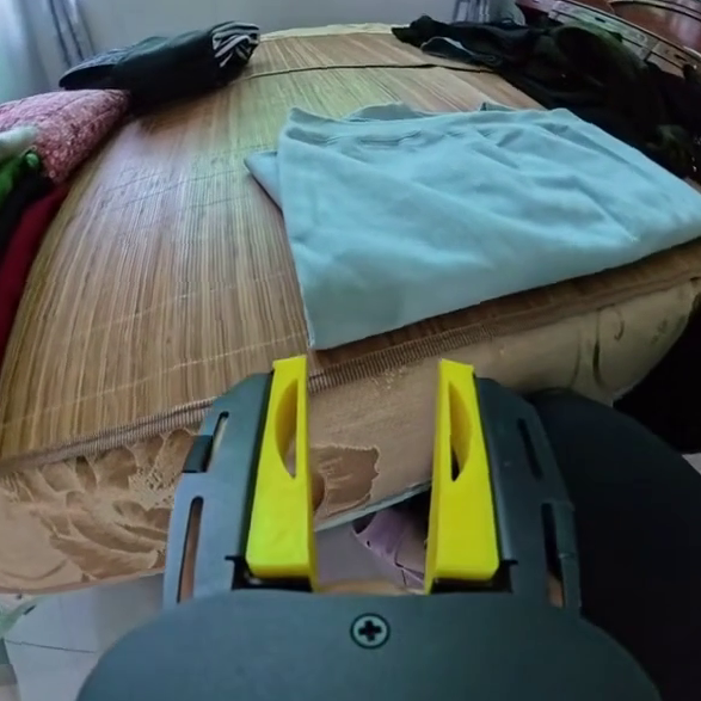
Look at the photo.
Question: Identify whichever of the spot at (472,251) and the spot at (106,131) lies farther from the camera.
Answer: The farther one is the spot at (106,131).

Question: Camera-to-spot at (428,356) range? (Unit: centimetres) A rough figure will do.
Answer: It's 30 centimeters away.

Question: Please tell me the depth of the spot at (472,165) as seen from the camera. (Unit: centimetres) A rough figure will do.
Answer: 40 centimeters, roughly.

Question: From where this photo was taken, how far away is the spot at (423,112)? (Unit: centimetres) A rough figure will do.
Answer: About 57 centimeters.

